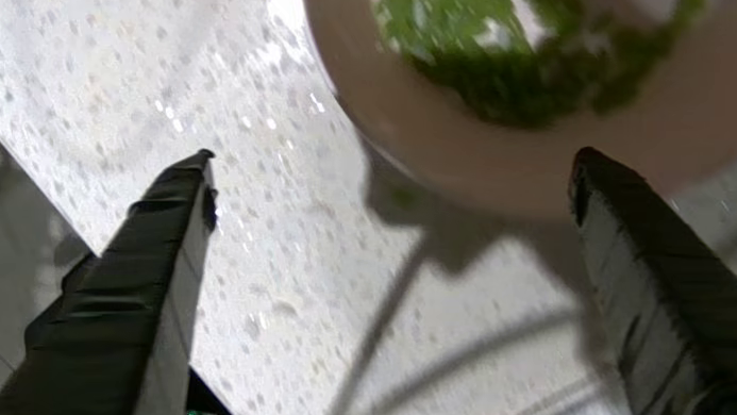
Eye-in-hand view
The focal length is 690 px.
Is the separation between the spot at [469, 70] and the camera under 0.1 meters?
No.

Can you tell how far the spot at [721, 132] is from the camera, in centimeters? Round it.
Roughly 17 centimeters.

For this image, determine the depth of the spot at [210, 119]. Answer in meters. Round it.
Roughly 0.21 meters.

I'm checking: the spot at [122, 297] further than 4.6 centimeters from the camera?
Yes.

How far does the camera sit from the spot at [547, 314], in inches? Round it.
Roughly 9 inches.

